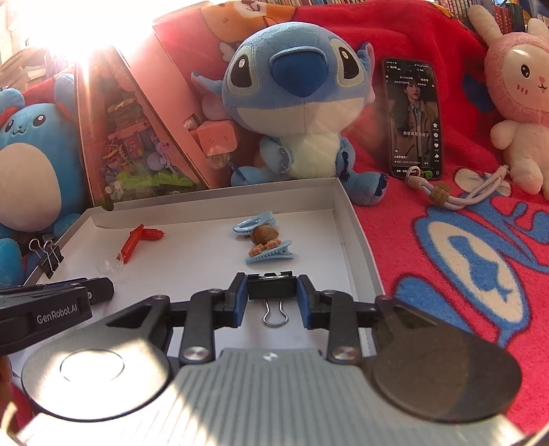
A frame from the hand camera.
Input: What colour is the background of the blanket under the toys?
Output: The blanket's background is red.
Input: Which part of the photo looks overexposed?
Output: The top left is washed out by bright light.
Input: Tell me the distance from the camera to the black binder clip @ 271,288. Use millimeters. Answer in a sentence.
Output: Measured from the camera, the black binder clip @ 271,288 is 151 mm away.
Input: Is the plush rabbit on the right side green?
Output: No, it is pink.
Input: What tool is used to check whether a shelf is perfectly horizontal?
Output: A spirit level
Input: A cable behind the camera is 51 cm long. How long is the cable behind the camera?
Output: 51 cm
